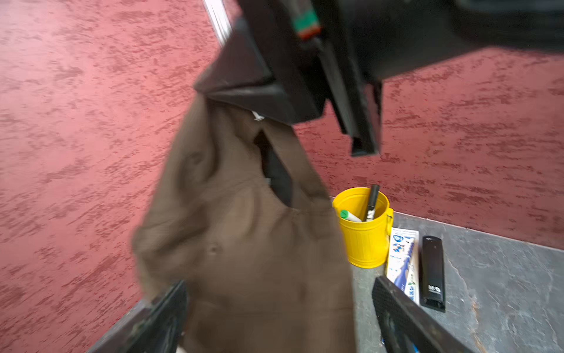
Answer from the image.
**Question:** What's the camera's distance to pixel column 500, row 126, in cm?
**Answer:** Approx. 31.9 centimeters

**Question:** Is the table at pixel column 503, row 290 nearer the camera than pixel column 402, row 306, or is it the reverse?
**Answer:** Pixel column 402, row 306

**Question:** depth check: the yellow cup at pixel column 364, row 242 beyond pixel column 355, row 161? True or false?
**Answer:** False

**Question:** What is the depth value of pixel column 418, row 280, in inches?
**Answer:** Approx. 12.9 inches

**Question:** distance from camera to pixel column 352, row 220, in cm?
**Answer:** Approx. 36.2 centimeters

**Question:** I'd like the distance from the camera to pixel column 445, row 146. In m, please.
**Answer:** Approx. 0.381 meters

